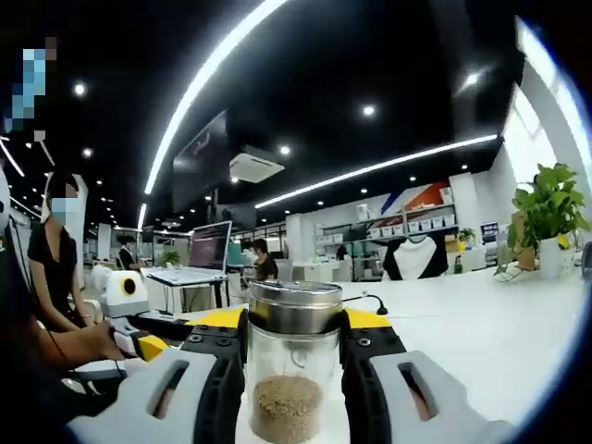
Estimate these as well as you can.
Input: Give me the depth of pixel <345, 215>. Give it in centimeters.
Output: Roughly 573.6 cm.
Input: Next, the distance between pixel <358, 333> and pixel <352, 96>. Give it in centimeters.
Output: That's roughly 291.2 cm.
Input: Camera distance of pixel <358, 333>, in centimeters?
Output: 7.5 cm from the camera.
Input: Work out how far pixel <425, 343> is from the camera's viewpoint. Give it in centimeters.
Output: Looks like 25.0 cm.
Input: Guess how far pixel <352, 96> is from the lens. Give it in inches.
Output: 87.6 in or so.
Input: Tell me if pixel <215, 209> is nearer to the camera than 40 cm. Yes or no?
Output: No.
